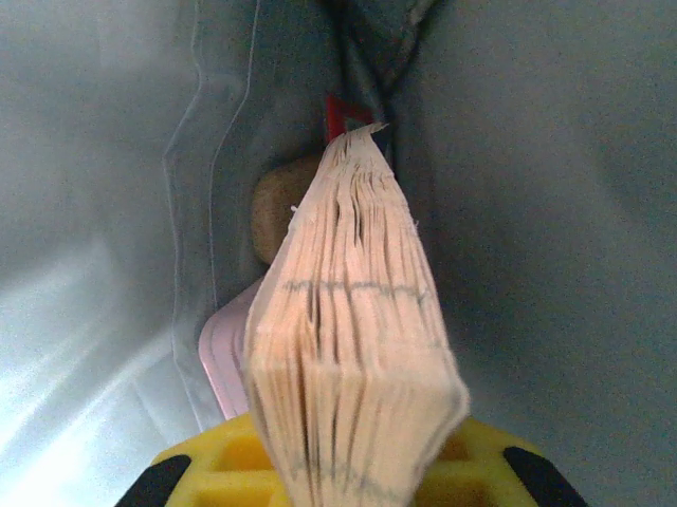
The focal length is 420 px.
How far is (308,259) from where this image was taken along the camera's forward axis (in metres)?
0.07

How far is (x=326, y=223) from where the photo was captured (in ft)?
0.25

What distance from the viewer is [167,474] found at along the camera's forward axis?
58mm

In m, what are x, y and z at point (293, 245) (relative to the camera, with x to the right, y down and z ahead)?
(-0.008, -0.001, 0.072)

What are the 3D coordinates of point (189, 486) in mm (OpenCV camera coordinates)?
(-20, 32, 55)

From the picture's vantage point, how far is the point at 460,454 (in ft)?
0.21

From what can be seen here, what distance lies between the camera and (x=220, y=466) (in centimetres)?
6.1

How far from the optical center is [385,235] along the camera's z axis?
0.242 ft

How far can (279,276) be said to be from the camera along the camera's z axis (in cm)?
6.7

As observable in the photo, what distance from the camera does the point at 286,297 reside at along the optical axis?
6.4cm

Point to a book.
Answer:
[344, 338]
